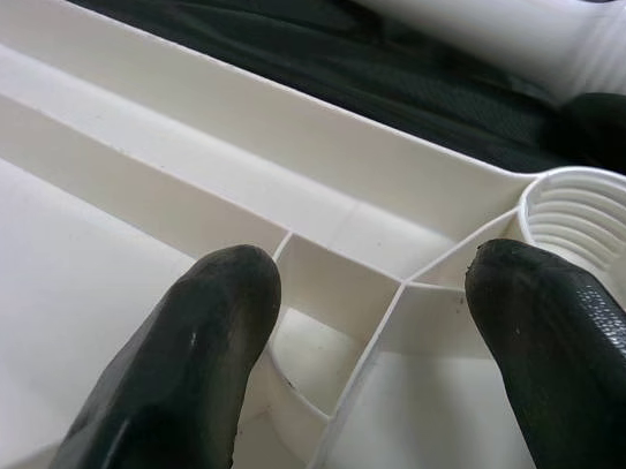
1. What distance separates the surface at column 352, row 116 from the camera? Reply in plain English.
Depth: 15.4 centimetres.
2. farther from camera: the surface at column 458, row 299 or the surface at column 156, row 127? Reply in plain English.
Farther: the surface at column 156, row 127
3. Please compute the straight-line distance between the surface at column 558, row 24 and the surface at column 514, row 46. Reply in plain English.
Estimated: 1.9 centimetres.
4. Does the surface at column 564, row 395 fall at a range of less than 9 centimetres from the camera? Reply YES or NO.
YES.
